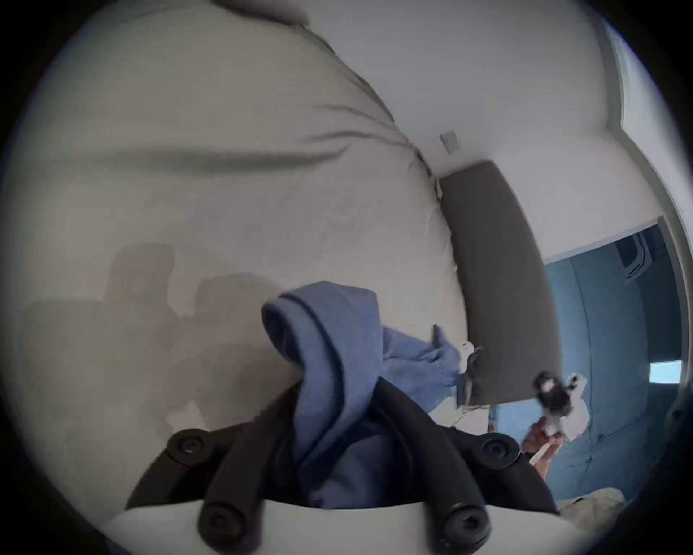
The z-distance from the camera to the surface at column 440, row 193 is 1190 mm.
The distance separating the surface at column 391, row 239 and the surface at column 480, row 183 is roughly 1205 mm.
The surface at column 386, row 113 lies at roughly 809 mm from the camera.
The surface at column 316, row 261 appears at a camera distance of 224 mm.
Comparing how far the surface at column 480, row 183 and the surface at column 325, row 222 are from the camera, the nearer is the surface at column 325, row 222.
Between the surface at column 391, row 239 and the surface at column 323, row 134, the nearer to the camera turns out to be the surface at column 323, row 134.
